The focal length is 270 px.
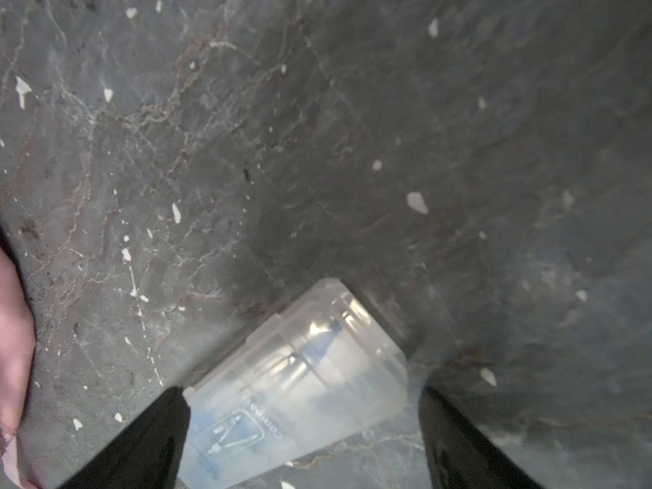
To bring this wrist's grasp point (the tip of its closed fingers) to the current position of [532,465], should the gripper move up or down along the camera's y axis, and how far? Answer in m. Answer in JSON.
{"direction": "down", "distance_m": 0.018}

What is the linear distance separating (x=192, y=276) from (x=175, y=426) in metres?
0.050

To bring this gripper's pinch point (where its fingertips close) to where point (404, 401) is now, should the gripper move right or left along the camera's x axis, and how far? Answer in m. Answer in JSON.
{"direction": "right", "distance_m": 0.037}

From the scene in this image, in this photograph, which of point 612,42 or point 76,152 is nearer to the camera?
point 612,42

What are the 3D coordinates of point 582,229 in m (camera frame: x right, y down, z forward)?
(0.063, -0.003, 0.073)

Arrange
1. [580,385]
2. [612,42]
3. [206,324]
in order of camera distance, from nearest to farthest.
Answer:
1. [612,42]
2. [580,385]
3. [206,324]

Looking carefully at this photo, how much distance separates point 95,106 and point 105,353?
0.394ft

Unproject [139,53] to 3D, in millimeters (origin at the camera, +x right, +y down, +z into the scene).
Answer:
(-61, -59, 85)

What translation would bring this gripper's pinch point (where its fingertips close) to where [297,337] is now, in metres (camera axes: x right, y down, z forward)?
(-0.003, -0.017, 0.009)

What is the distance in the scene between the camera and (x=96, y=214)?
0.112 m

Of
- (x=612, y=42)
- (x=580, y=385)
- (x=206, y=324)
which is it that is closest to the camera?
(x=612, y=42)

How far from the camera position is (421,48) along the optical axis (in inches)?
2.70

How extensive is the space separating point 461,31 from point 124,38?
0.101 meters

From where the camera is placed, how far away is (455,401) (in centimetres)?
9.7

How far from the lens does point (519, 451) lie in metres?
0.097

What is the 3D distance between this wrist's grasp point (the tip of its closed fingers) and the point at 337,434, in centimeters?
3.3

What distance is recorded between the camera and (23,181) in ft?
0.385

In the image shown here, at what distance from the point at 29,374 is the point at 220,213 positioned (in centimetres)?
19.9

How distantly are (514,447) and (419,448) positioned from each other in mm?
30

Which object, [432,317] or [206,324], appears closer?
[432,317]

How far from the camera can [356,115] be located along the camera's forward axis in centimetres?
7.6

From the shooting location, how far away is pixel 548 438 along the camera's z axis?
9.3cm

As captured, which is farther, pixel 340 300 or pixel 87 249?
pixel 87 249

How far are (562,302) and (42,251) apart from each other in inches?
8.46

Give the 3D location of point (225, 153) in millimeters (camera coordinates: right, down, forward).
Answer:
(-34, -28, 89)

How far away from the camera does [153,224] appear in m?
0.106

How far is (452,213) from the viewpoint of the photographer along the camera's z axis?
79 millimetres
